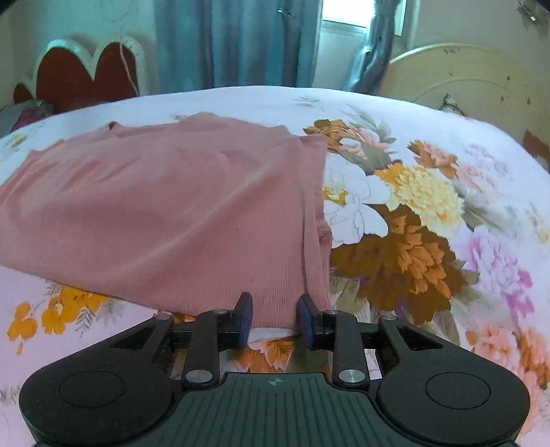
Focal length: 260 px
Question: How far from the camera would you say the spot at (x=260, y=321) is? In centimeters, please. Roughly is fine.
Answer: Approximately 13 cm.

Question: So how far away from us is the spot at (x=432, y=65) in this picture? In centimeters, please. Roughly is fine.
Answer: The depth is 103 cm.

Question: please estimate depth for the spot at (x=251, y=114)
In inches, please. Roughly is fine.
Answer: Around 15 in.

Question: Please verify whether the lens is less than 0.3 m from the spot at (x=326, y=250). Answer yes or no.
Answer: Yes.

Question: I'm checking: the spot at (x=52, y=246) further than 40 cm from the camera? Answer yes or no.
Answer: No.

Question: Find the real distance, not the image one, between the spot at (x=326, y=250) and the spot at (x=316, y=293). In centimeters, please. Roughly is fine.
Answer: About 5 cm.

